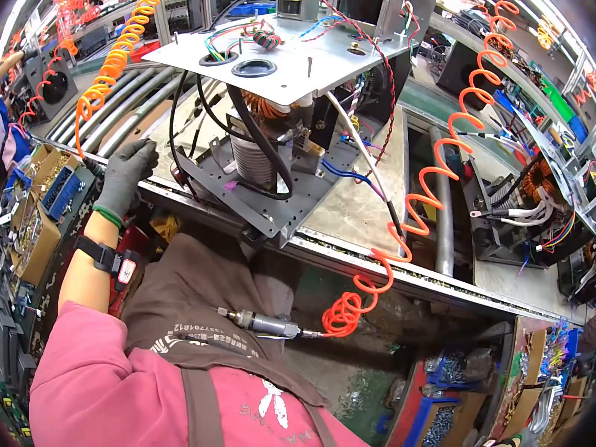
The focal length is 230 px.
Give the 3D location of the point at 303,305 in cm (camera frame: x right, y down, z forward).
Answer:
(2.9, 43.2, 115.2)

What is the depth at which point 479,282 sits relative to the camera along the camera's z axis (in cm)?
41.8

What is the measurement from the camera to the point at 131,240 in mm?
649

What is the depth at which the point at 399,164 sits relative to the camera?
555mm

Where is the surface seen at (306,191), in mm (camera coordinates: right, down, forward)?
(17, -64, 465)

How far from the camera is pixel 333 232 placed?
440mm

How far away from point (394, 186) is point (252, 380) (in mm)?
491

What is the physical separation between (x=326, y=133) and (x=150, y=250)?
786 mm

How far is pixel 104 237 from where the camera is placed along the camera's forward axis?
231 millimetres

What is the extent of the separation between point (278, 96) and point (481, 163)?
85.7 centimetres

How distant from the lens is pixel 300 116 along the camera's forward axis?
30.2 cm

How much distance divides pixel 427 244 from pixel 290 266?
78.9 cm

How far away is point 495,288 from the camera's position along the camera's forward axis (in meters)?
0.404

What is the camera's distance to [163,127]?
1.774 feet

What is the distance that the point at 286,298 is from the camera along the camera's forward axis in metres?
0.520

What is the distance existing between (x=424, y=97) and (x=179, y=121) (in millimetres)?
940

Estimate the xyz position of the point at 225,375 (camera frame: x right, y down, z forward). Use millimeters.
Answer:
(-66, 140, 170)
